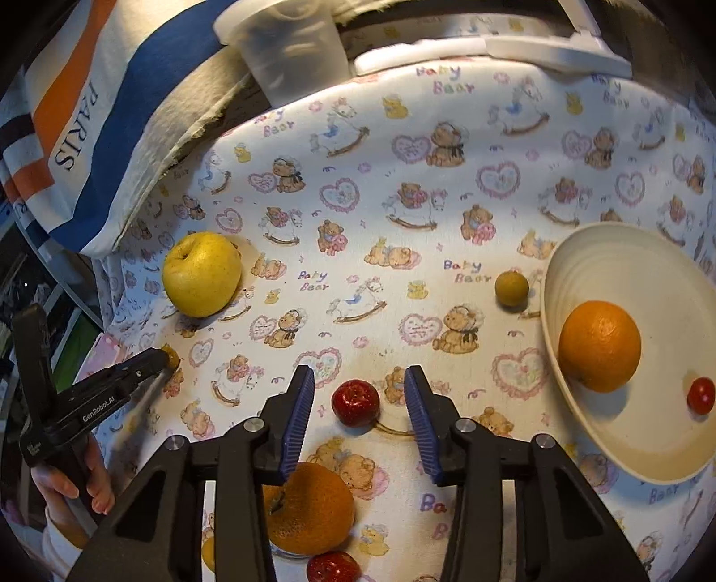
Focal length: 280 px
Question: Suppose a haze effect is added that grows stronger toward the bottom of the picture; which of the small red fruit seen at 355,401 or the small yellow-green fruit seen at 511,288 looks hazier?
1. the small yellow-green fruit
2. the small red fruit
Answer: 2

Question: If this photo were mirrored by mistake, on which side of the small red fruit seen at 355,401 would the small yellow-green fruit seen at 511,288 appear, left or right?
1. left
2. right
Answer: 1

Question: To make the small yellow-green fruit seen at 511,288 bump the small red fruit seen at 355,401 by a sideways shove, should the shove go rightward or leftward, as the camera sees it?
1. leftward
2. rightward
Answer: 1

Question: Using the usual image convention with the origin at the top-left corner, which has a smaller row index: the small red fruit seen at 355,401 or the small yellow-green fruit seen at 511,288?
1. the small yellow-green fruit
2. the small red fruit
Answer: 1

